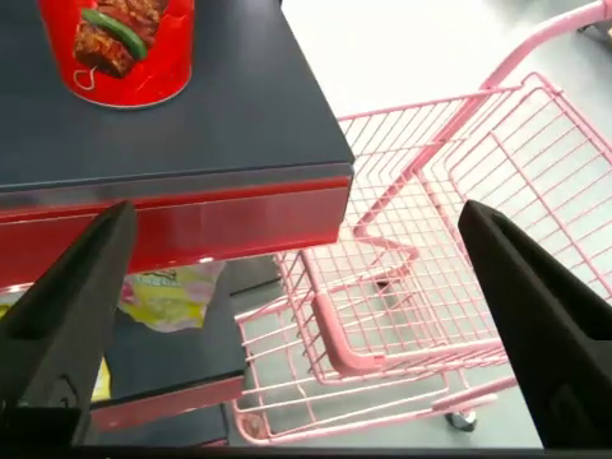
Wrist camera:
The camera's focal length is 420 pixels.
Input: How far does pixel (333, 27) lie from the point of view of this shot (millimetres)? Roughly is fine.
Output: 1919 mm.
Input: Quick one: depth of pixel (584, 429) (millimetres)? Roughly is fine.
Output: 78 mm.
Input: closer one? pixel (446, 430) / pixel (288, 97)
Output: Pixel (288, 97).
Input: Estimate depth: pixel (274, 107). [millimetres] Roughly is fine.
Output: 227 mm.
Input: How far away does pixel (149, 19) sit from the point where this was shot (millimetres)? Roughly is fine.
Output: 172 mm.
Input: Give the depth of pixel (17, 19) relative to the camera. [millimetres] Roughly is fine.
Output: 216 mm.
Input: Pixel (584, 429) and pixel (288, 97): distance (millimetres)? Roughly is fine.
Output: 200 mm.
Input: Between pixel (149, 19) and pixel (17, 19), what's the distance (millimetres)? Roughly is fine.
Output: 107 mm.
